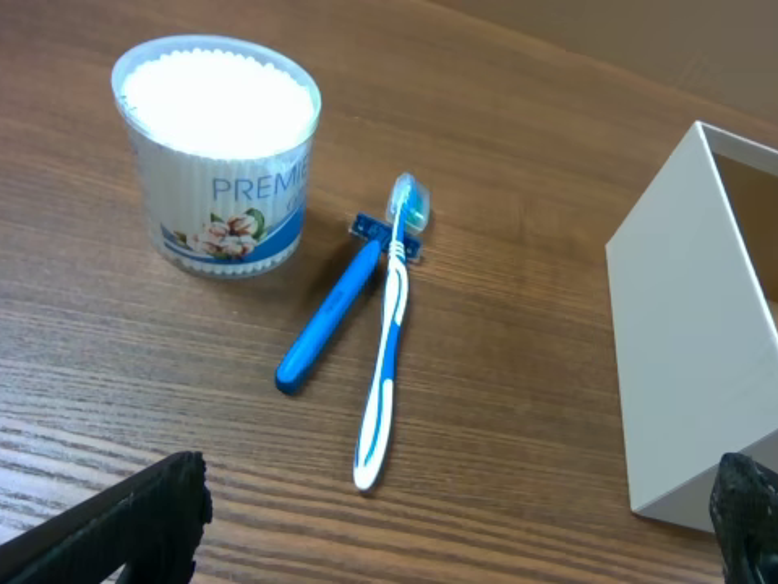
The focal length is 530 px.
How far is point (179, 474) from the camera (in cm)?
8.7
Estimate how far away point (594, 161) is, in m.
0.436
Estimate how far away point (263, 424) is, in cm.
21.9
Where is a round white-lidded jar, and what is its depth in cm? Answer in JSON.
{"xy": [219, 103], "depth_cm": 21.9}
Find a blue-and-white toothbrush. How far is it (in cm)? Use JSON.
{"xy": [409, 200], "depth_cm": 30.7}
